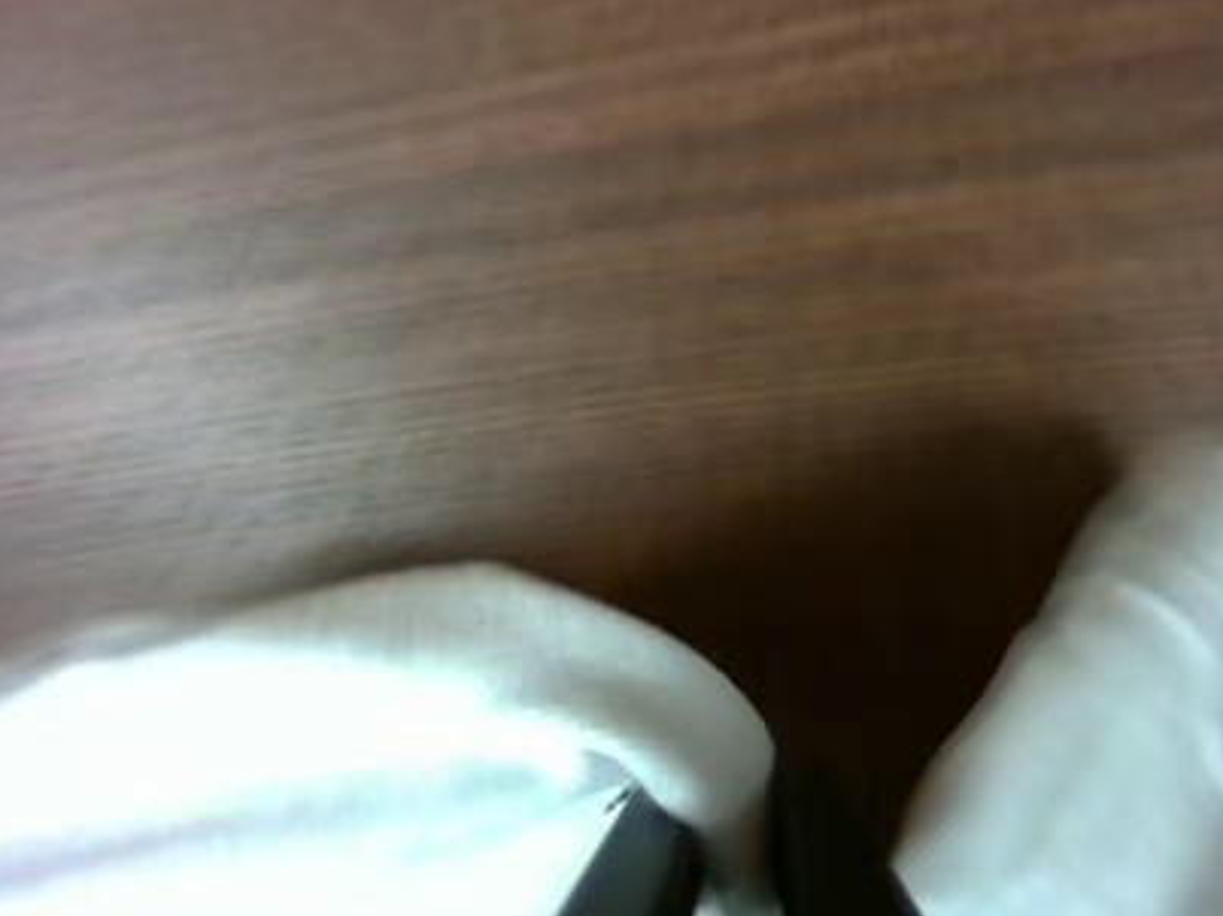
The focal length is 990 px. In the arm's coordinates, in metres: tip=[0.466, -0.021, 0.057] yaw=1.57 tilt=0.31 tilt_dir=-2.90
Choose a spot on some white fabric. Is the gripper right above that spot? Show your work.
White fabric: pixel (268, 796)
Going straight down, the gripper lands at: (789, 604)
Gap right in the image: about -0.087 m
Gap up in the image: about -0.034 m
Image right, in the arm's axes = (cos(yaw), sin(yaw)) = (cos(1.57), sin(1.57)) = (0.001, 1.000)
Image up, in the arm's axes = (-sin(yaw), cos(yaw)) = (-1.000, 0.001)
Move = gap right * image right + gap up * image up = -0.087 * (0.001, 1.000) + (-0.034) * (-1.000, 0.001) = (0.034, -0.087) m
New position = tip + move = (0.466, -0.021) + (0.034, -0.087) = (0.500, -0.108) m
Length of the move = sqrt(0.034^2 + (-0.087)^2) = 0.093 m
Lined up (within 0.02 m)? 0.093 >= 0.02, so no
